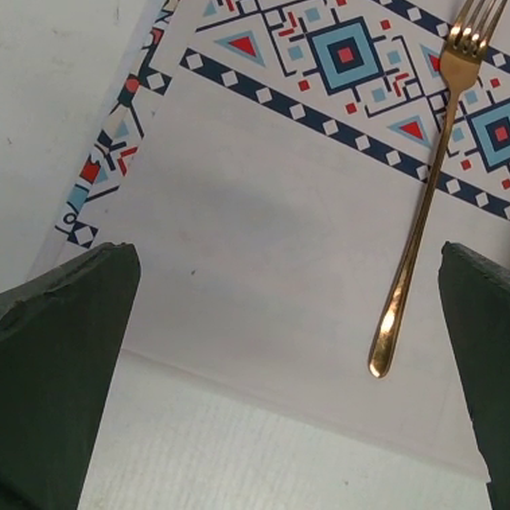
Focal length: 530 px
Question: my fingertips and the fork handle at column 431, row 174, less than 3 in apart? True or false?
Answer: false

